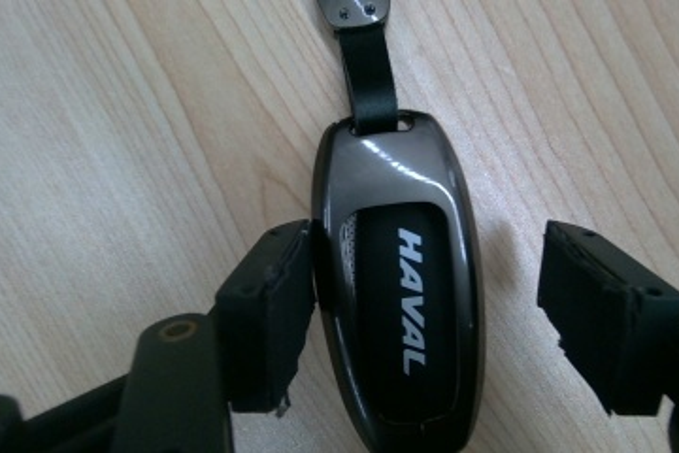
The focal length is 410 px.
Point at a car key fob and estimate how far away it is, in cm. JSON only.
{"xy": [397, 248], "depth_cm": 10.1}
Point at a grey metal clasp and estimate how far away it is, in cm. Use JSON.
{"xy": [340, 19], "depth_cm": 10.5}
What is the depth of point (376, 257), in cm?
9.5
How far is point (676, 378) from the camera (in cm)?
6.7
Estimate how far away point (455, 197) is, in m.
0.099
